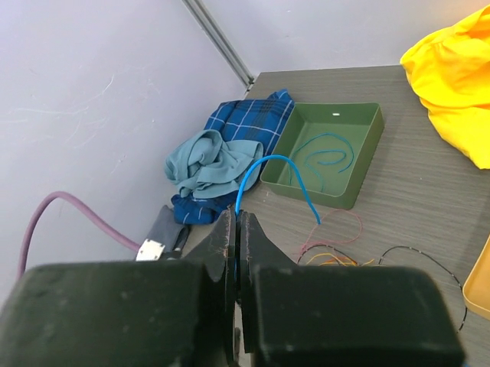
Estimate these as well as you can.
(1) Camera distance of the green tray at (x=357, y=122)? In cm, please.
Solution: 61.3 cm.
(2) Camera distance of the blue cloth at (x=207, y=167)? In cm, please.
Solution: 66.8 cm.
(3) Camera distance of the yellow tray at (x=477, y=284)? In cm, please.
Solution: 38.9 cm.
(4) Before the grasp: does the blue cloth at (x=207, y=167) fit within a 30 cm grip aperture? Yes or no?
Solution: Yes.
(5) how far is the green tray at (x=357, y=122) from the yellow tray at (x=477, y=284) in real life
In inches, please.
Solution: 13.7 in.
